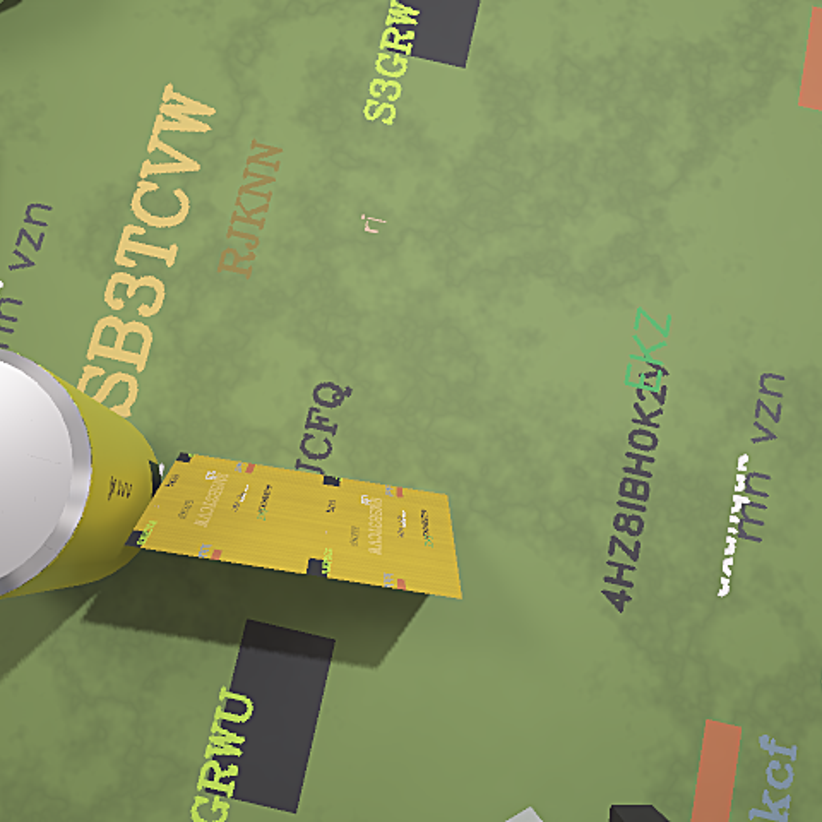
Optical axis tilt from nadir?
11 degrees.
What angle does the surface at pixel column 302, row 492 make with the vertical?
30 degrees.
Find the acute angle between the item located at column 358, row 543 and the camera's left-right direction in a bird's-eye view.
8 degrees.
